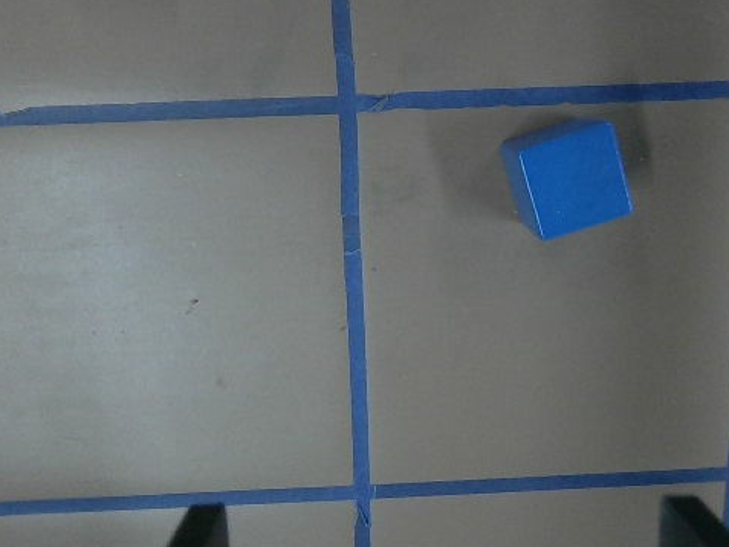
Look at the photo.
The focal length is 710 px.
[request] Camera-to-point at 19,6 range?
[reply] 38.0 cm.
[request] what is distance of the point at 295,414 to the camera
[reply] 43.9 cm.
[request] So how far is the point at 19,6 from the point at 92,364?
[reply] 20.4 cm.
